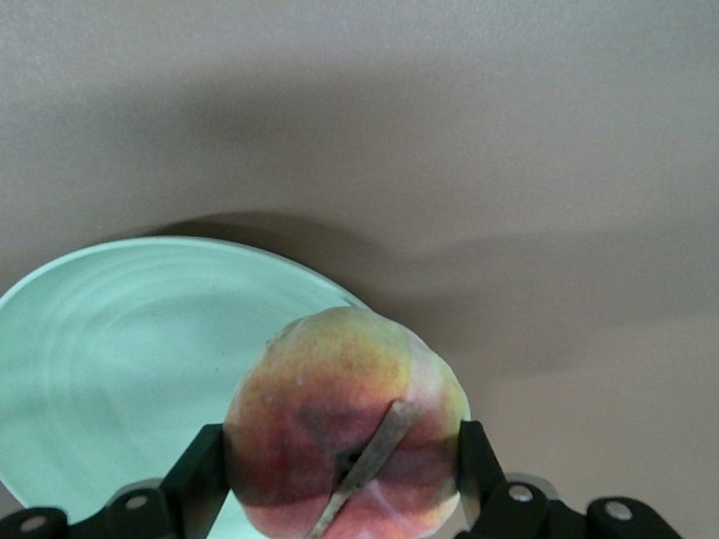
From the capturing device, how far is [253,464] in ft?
0.43

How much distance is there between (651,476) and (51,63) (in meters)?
0.35

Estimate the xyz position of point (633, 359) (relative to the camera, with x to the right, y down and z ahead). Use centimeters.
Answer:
(13.3, 4.4, 23.3)

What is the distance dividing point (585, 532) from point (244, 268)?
0.513 feet

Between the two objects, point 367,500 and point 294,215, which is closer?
point 367,500

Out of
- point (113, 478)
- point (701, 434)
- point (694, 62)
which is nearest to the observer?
point (694, 62)

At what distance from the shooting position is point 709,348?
0.750ft

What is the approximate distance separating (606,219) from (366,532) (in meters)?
0.16

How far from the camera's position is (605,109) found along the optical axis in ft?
0.61

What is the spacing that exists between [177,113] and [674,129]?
0.20 meters

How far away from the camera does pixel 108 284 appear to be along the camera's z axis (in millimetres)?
219

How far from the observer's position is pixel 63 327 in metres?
0.23

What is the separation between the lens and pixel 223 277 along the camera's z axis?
217 mm

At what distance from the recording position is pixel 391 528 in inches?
5.17

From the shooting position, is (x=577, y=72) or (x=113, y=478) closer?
(x=577, y=72)

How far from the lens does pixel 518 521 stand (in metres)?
0.10

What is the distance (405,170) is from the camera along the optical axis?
0.20 m

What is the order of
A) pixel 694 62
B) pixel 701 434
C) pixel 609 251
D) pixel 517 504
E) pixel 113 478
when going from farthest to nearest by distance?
pixel 113 478 → pixel 701 434 → pixel 609 251 → pixel 694 62 → pixel 517 504

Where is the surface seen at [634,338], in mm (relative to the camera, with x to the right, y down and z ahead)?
(131, 33, 228)

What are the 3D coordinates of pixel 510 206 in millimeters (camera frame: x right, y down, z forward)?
(64, -27, 204)

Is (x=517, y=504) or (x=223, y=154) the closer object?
(x=517, y=504)

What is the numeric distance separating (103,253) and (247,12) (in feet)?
0.37

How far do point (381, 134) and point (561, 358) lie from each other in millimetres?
138
